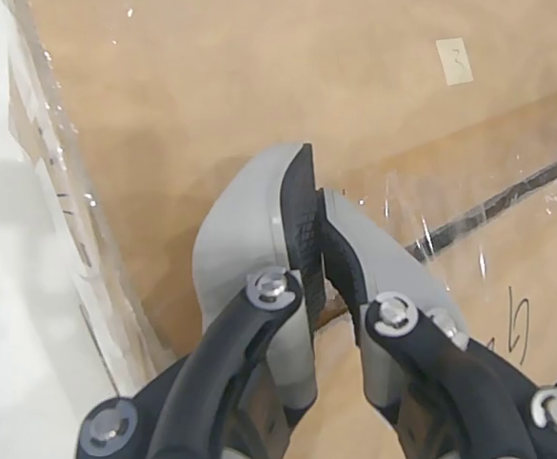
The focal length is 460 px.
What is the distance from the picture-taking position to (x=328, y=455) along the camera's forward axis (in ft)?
0.522

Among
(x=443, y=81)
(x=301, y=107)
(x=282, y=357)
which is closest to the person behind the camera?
(x=282, y=357)

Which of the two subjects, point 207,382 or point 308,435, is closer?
point 207,382

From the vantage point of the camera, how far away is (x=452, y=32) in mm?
185

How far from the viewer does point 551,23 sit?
0.225 m

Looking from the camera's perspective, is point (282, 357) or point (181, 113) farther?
point (181, 113)

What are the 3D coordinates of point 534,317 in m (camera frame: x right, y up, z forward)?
(0.134, -0.048, 0.226)

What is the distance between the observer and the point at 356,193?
0.529 ft

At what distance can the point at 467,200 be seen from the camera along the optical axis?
0.628 feet

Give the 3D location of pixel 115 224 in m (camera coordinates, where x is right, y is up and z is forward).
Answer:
(-0.042, 0.001, 0.125)

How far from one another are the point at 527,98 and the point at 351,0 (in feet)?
0.381

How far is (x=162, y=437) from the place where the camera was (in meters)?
0.072

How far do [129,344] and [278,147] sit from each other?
6.7cm

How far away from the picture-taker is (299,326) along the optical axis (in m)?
0.093

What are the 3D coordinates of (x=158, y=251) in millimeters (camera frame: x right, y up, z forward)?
(-32, -6, 130)

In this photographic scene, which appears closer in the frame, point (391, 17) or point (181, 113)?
point (181, 113)

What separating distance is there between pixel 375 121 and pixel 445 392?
0.115 m

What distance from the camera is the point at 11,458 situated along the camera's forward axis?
27.2 cm

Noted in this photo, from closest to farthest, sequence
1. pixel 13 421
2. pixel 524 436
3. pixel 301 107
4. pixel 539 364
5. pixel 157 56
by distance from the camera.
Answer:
pixel 524 436 → pixel 157 56 → pixel 301 107 → pixel 539 364 → pixel 13 421

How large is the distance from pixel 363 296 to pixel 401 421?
0.026m

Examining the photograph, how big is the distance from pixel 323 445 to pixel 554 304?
0.528 feet

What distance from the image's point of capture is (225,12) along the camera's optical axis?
0.138 metres

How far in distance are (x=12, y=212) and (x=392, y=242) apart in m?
0.231
